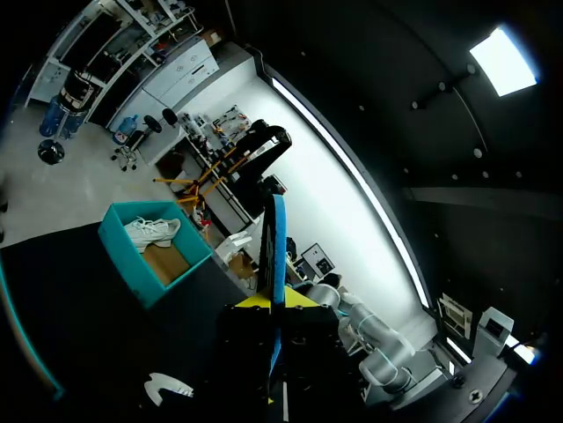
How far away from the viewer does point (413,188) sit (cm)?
230.9
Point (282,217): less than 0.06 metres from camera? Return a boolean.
False
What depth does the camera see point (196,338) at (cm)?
48.3
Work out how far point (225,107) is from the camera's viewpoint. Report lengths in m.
3.037
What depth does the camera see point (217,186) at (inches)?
124.8
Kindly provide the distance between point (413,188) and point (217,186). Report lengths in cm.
327.8
